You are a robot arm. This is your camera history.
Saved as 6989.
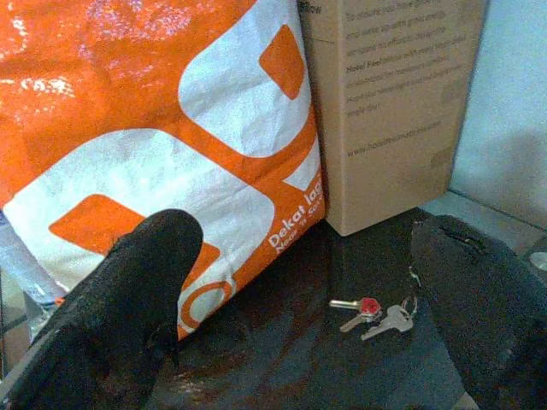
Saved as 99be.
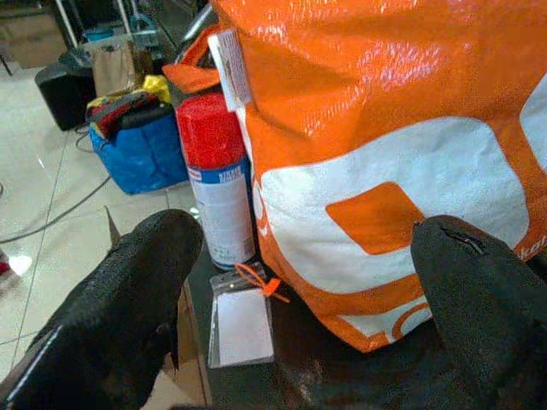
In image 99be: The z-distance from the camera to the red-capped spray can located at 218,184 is 338 millimetres.
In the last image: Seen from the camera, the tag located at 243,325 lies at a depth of 367 millimetres.
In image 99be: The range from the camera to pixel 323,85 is 202 millimetres.
